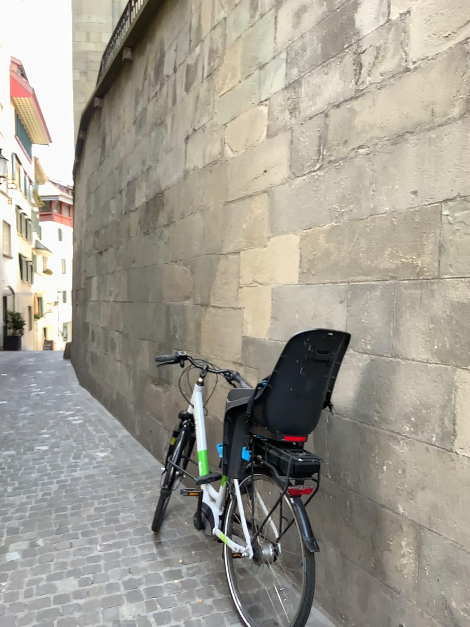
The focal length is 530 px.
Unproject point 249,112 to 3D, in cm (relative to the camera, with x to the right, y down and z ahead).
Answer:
(8, -119, 313)

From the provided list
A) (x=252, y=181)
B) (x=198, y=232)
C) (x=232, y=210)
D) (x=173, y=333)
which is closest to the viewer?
(x=252, y=181)

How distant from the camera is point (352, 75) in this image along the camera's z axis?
2.30m

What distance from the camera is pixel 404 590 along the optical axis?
76.9 inches

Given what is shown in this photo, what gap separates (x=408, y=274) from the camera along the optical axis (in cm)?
198

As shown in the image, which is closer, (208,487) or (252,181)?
(208,487)

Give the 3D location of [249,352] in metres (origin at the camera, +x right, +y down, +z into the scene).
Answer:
(0.08, 0.24, 3.07)

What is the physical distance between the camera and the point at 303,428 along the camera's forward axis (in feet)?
7.05

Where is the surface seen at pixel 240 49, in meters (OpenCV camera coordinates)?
(0.02, -1.63, 3.27)

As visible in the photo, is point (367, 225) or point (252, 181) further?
point (252, 181)

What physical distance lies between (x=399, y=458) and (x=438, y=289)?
66 cm

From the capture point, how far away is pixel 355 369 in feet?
7.29

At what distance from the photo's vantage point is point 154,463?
4492 mm

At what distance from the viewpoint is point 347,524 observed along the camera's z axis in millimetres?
2246

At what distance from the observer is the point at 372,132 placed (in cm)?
218

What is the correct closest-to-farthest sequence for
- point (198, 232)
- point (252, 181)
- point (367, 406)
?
point (367, 406) < point (252, 181) < point (198, 232)

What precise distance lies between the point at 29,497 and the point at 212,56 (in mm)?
3368

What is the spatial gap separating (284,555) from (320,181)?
189 cm

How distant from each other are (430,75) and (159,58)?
3.54 m

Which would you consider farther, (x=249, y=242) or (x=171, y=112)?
(x=171, y=112)

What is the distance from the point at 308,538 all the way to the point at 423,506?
2.16 ft

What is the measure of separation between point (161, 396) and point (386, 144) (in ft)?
9.80

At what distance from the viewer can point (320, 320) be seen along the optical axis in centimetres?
243
